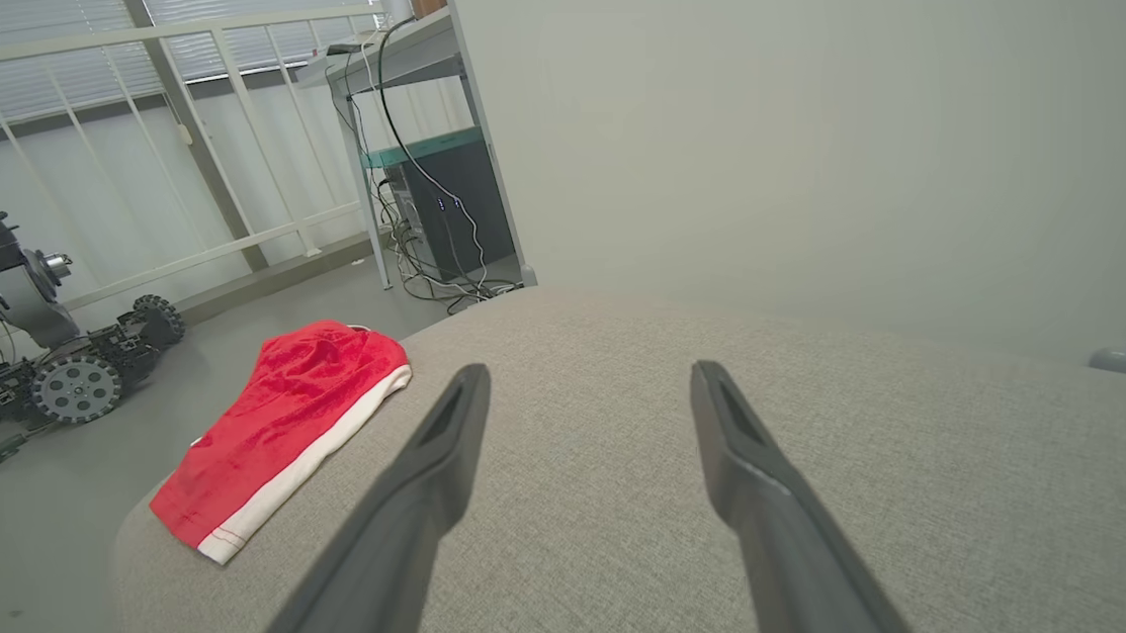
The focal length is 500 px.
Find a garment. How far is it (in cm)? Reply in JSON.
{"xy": [329, 372], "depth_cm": 45.5}
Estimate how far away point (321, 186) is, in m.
2.250
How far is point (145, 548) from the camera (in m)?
0.335
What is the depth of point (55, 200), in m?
1.707
